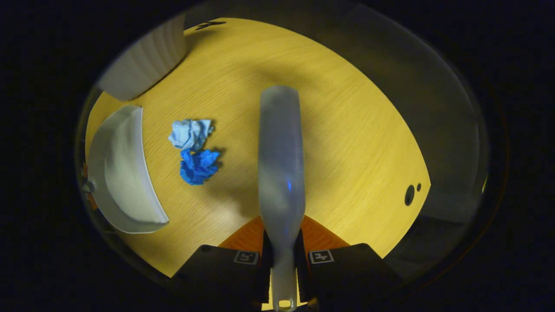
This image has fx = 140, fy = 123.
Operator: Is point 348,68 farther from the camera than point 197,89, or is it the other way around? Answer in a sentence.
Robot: The more distant is point 348,68.
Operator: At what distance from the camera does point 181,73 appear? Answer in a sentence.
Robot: I'd say 0.125m.
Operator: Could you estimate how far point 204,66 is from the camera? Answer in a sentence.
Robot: The camera is 0.133m from point 204,66.
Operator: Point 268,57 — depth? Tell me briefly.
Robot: Roughly 0.147m.
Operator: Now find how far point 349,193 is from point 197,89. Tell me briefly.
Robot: Somewhere around 0.250m.
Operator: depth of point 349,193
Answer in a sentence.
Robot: Its depth is about 0.155m.
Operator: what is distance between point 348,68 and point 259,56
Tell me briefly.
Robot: approx 0.149m
